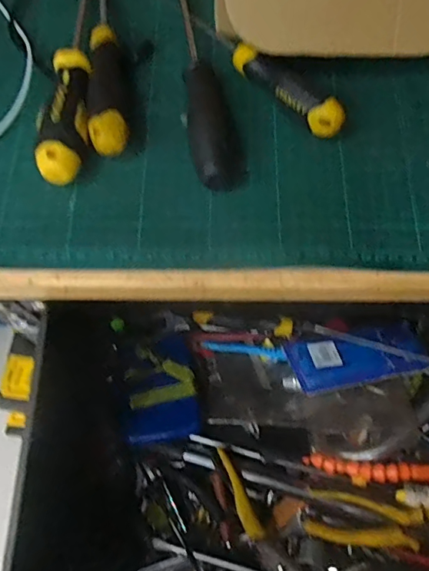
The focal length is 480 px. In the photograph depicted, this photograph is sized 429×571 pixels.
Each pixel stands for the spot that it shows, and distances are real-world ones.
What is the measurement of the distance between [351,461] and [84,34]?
471mm

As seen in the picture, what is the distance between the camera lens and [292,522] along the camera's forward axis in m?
0.52

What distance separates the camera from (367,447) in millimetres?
519

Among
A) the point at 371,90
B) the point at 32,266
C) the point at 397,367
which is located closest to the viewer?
the point at 32,266

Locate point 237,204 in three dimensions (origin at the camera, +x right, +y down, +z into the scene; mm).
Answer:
(17, -59, 349)

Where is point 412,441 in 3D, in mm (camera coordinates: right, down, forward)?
(194, 153, 469)

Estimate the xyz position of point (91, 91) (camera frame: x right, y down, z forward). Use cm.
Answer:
(-9.5, -15.0, 37.4)

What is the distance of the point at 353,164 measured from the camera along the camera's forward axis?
359 millimetres

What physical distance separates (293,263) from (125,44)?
0.23 meters

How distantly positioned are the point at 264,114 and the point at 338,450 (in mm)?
348

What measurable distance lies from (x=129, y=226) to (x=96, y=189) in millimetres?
41

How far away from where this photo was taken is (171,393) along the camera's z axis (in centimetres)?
52.5

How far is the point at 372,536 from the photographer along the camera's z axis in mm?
471

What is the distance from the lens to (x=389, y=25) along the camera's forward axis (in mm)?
352

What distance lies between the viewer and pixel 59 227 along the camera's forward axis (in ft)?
1.14

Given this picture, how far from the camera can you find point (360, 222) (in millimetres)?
341

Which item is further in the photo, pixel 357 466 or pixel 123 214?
pixel 357 466

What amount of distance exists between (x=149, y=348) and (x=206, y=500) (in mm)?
175

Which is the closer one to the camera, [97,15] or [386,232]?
[386,232]

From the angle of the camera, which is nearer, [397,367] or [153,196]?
[153,196]

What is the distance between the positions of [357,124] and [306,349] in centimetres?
27.0

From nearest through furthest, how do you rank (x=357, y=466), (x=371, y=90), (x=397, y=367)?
(x=371, y=90)
(x=357, y=466)
(x=397, y=367)

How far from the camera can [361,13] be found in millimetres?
351
